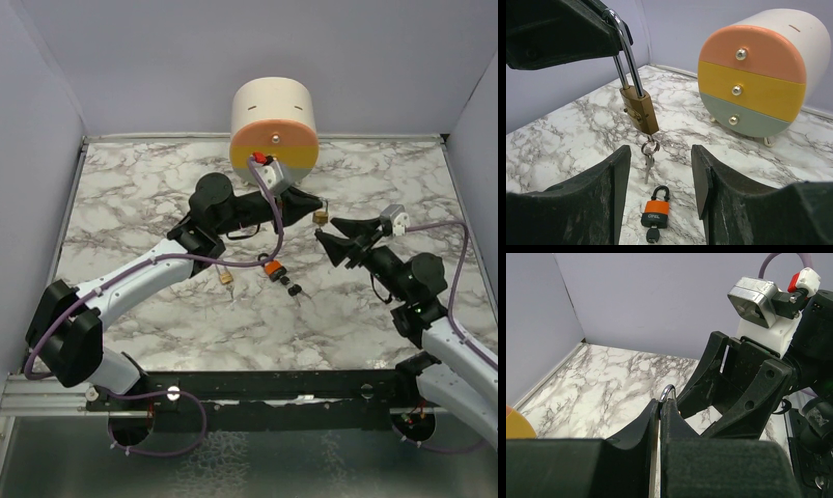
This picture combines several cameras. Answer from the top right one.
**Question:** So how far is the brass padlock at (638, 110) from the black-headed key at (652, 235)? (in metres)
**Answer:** 0.276 metres

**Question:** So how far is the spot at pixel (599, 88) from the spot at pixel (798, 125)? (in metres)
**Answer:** 0.689 metres

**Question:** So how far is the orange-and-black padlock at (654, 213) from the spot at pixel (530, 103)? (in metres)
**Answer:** 0.605 metres

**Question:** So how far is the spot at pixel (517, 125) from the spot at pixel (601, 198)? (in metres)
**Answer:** 0.774 metres

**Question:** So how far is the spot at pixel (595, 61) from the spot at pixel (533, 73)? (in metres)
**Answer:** 0.218 metres

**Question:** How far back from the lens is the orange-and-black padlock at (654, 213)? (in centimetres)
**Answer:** 34.5 centimetres

